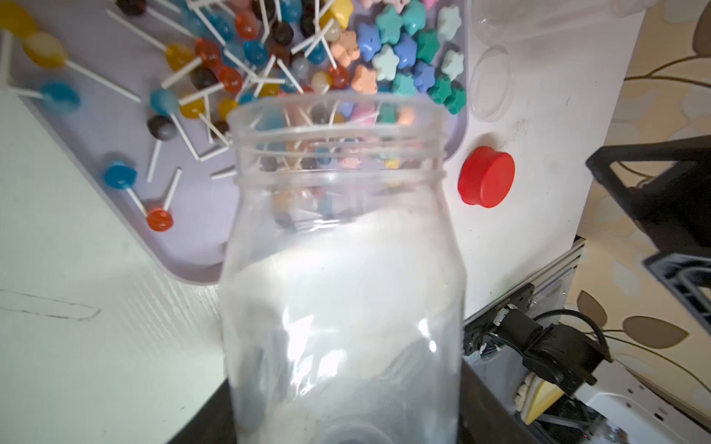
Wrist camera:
- Estimate depth: the spot at (459, 429). (Unit: cm) A rough figure will do. Return JSON.
- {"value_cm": 7}
- The spot at (443, 398) is less than 20 cm from camera, true? Return JSON.
- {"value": true}
- Find the depth of the spot at (624, 425). (Unit: cm) A rough figure will do. Return JSON.
- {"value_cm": 33}
- the camera and the spot at (577, 86) less than 64 cm apart? Return JSON.
- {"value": true}
- what depth is the spot at (406, 76) at
(Unit: cm) A rough figure will do. Return JSON.
- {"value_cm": 21}
- What's the distance to the spot at (563, 94) from the camera position, in cm? A rough figure will do. Return JSON.
- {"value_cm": 36}
- what's the real distance the spot at (563, 94) to the spot at (613, 177)
(Unit: cm) A rough figure will do. Return JSON.
- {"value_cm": 23}
